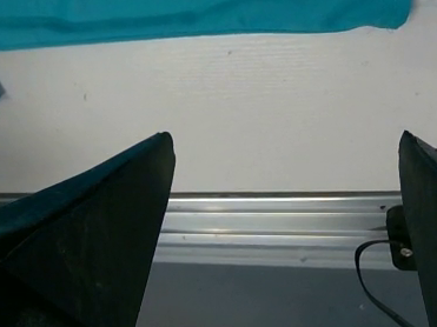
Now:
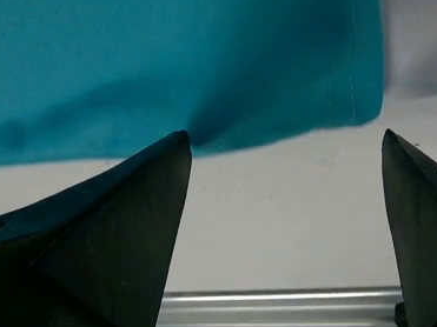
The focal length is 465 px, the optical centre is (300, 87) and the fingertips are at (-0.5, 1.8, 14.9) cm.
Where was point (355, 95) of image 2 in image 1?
[396, 4]
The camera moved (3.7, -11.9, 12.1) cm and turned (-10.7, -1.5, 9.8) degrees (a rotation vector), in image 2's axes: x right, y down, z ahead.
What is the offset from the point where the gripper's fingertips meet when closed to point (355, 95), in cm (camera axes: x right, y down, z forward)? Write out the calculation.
Match in image 1: (396, 4)
Lens distortion: small
Without the rotation = (396, 4) rotated by (10.7, 1.5, -9.8) degrees = (390, -108)
Shift in y = -108 - 95 = -203 px
Pixels from centre = -108 - 87 = -195 px
Depth = (focal length * move down - pixels from centre * move ahead) / shift = (465 * (-11.9) - (-195) * 12.1) / (-203) = (-5533.5 - (-2359.5)) / (-203) = -3174 / (-203) = 15.6 cm
Right of the camera = (x - centre x) * depth / focal length = (355 - 300) * 15.6 / 465 = 1.8 cm
Down from the camera = (y - centre y) * depth / focal length = (95 - 87) * 15.6 / 465 = 0.3 cm
From the fingertips = (right, down, depth) - fingertips = (1.8, 0.3, 15.6) - (-0.5, 1.8, 14.9) = (2.3, -1.5, 0.7) cm
If I closed now, would that point be between the fingertips? no
